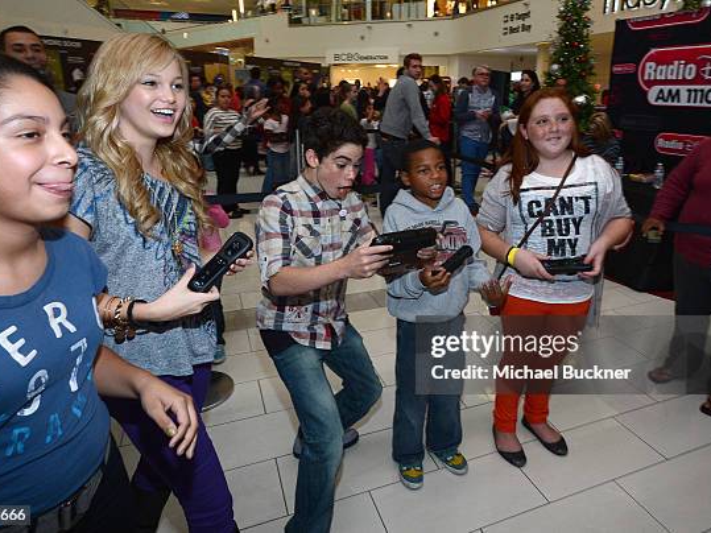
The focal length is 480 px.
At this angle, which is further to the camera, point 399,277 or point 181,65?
point 399,277

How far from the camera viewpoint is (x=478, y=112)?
21.3 feet

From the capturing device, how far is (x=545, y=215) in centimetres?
194

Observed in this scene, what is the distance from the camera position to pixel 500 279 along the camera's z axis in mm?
2090

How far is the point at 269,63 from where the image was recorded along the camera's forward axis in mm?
12561

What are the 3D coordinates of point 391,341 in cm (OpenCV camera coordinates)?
(25, 52, 335)

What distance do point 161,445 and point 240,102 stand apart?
8.87m

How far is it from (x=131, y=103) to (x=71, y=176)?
44cm

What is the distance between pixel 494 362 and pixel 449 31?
677 inches

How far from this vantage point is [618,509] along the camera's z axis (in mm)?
1977

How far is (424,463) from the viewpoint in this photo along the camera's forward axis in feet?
7.30

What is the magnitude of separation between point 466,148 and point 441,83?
40.9 inches

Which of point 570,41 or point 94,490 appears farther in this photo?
point 570,41

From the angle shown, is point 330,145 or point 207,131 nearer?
point 330,145

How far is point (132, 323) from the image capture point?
118 centimetres

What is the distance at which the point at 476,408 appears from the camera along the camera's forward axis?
2669 millimetres

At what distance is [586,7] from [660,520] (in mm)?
6079

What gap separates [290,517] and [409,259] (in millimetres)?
1145

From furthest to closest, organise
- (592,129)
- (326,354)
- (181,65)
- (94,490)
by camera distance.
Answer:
(592,129) > (326,354) > (181,65) > (94,490)

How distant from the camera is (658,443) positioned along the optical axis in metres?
2.36

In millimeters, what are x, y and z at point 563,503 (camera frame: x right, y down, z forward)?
(865, 985, 2008)

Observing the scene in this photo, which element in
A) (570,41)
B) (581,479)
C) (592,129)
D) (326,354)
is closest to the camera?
(326,354)

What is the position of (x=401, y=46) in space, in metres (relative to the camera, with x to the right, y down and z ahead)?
(1.74, -8.33, 18.16)
